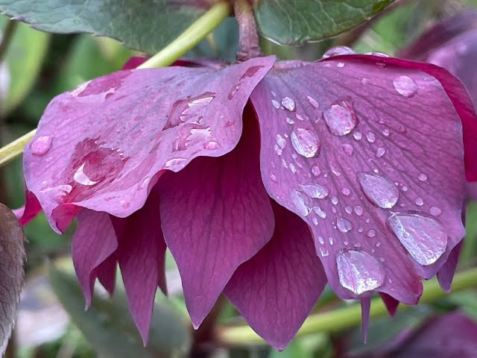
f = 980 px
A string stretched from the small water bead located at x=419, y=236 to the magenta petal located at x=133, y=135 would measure 3.7 cm.
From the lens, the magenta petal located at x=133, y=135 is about 12.2 cm away.
